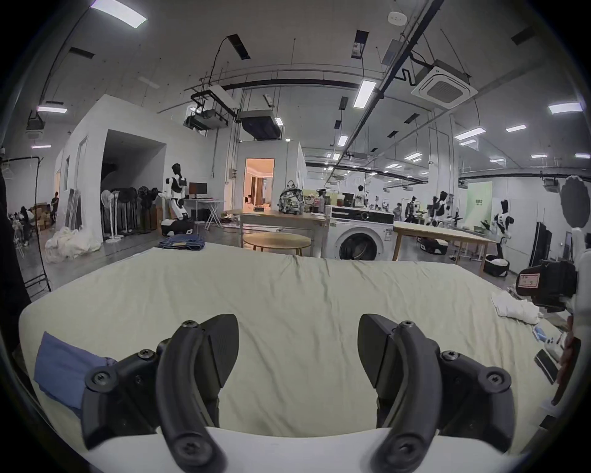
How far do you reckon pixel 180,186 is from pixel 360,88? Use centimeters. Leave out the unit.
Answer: 429.2
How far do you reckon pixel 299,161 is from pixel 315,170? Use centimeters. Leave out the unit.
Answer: 172.0
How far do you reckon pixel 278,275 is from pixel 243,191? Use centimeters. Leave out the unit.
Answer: 630.4
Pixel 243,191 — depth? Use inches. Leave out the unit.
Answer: 250.8
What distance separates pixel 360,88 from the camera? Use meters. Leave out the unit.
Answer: 2.631
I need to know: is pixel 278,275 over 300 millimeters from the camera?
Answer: Yes.
